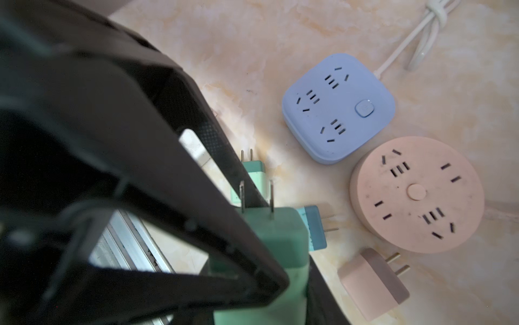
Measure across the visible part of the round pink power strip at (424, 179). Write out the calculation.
Real size ≈ 9.9 cm
Endpoints: (393, 243), (443, 143)
Size in pixels = √((443 − 393)² + (243 − 143)²) = 112 px
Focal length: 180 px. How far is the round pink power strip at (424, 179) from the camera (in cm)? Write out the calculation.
Depth = focal length × real size ÷ size in pixels = 180 × 9.9 ÷ 112 = 15.9 cm
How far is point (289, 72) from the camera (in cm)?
24.6
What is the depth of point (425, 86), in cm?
20.6
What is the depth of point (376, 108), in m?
0.186
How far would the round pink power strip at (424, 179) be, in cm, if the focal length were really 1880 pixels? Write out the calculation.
Depth = focal length × real size ÷ size in pixels = 1880 × 9.9 ÷ 112 = 166.2 cm
